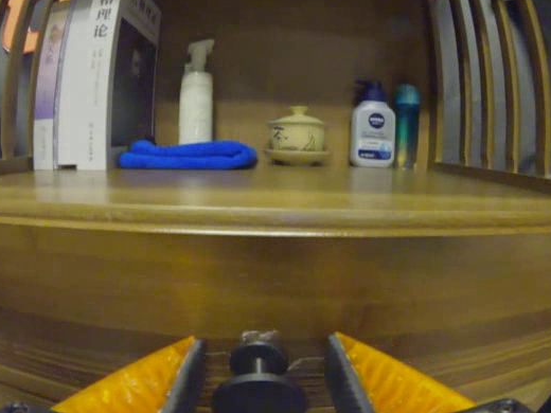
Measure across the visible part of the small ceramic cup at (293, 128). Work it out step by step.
Real size: about 6.6 cm
Edges: (270, 128), (324, 128)
Size in pixels = 324 - 270 = 54 px
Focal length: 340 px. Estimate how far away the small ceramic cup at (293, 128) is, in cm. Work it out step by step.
Distance = focal length * real size / size in pixels = 340 * 6.6 / 54 = 41.6 cm
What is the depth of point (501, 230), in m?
0.139
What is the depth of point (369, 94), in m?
0.442
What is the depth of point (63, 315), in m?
0.139
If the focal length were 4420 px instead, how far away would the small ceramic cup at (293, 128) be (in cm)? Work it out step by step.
Distance = focal length * real size / size in pixels = 4420 * 6.6 / 54 = 540.2 cm
